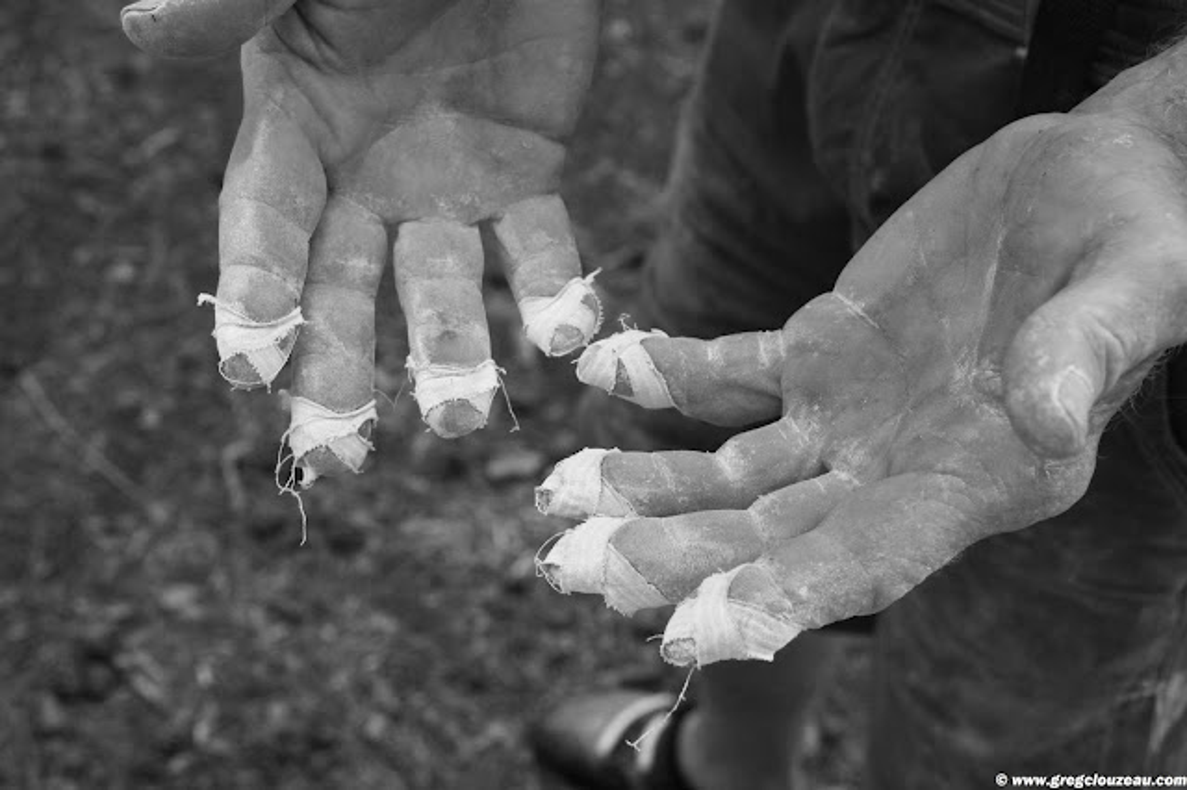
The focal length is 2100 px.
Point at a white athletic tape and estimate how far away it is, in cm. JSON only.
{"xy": [722, 627], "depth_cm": 44.2}
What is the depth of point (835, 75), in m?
0.553
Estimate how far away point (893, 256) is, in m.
0.492
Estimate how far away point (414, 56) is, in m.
0.551
